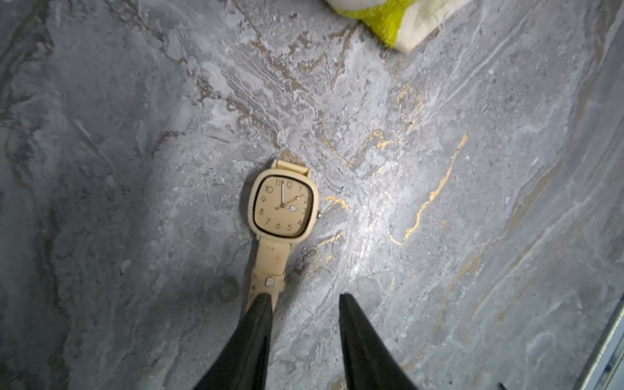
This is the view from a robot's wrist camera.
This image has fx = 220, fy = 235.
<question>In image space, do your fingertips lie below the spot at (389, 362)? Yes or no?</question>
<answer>No.</answer>
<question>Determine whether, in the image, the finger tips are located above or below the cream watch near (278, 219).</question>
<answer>In the image, the finger tips are below the cream watch near (278, 219).</answer>
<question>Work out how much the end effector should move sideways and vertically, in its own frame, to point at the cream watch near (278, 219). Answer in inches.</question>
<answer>Go 0.6 in to the left and 0.9 in up.</answer>
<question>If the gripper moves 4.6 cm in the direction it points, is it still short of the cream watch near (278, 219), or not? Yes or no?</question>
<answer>no</answer>
